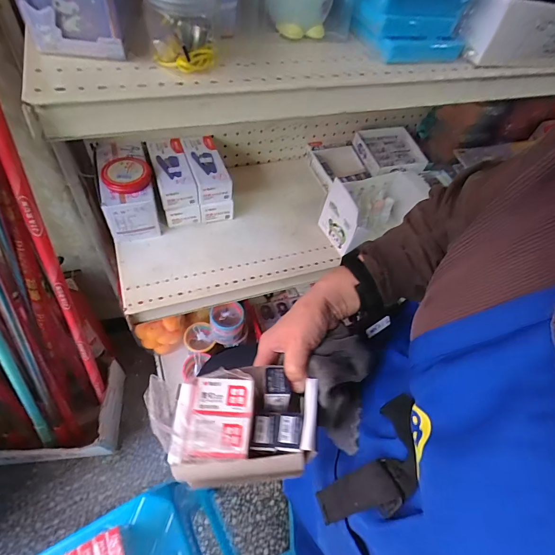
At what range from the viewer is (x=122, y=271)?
1.820 feet

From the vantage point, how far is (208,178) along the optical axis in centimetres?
58.3

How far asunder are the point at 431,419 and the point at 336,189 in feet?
1.345

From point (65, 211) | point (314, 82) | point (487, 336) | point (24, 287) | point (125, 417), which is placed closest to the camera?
point (487, 336)

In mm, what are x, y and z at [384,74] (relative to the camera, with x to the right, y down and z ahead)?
(109, -206, 348)

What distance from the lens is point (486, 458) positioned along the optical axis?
191 mm

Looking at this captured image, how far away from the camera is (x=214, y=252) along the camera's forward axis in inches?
24.50

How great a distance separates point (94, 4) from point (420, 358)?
0.381m

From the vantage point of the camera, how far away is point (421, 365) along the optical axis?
26.1cm

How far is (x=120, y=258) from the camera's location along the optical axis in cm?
57.3

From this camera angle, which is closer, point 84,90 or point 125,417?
point 84,90

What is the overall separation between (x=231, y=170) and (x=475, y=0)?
50.3 cm

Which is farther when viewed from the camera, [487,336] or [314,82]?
[314,82]

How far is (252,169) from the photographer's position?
2.485ft

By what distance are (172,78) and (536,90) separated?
0.437 metres

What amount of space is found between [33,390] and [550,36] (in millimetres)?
1013

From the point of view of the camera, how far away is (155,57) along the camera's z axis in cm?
30.1

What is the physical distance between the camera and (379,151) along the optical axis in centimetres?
71.1

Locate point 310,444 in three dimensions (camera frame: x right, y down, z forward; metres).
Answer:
(0.029, 0.148, 0.304)

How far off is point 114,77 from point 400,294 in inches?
13.96

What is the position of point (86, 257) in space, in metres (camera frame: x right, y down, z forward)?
(-0.458, -0.047, 0.820)

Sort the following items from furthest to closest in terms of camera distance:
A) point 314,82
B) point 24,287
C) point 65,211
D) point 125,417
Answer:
point 125,417 > point 65,211 > point 24,287 > point 314,82

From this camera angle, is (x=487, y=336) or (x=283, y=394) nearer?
(x=487, y=336)
